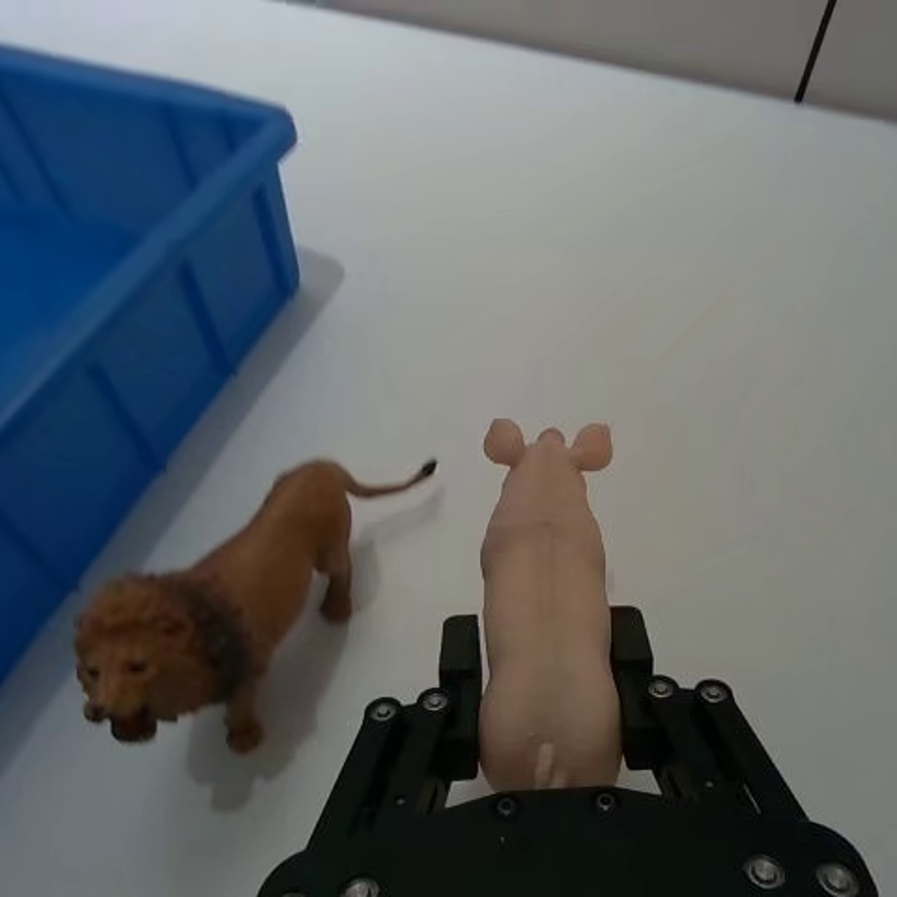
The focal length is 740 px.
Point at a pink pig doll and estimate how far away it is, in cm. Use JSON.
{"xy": [542, 561], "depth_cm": 16.2}
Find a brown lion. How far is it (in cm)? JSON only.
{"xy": [208, 608], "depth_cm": 15.7}
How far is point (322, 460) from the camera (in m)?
0.202
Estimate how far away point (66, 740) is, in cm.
19.9
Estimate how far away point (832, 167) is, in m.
0.383
